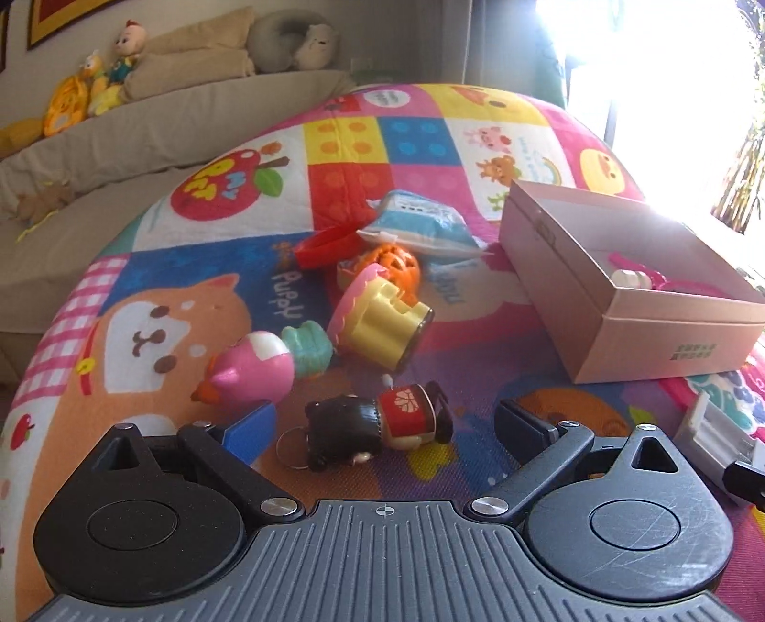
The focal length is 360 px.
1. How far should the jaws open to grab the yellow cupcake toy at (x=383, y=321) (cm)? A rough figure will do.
Around 4 cm across.
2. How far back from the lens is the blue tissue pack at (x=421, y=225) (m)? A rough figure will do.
That's 0.26 m.
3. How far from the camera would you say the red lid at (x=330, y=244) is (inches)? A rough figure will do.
Estimated at 11 in.
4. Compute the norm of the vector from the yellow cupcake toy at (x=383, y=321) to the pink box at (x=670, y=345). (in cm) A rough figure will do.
The distance is about 18 cm.
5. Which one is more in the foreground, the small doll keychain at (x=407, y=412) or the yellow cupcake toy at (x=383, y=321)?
I'd say the small doll keychain.
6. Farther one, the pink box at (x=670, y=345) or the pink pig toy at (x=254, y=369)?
The pink box.
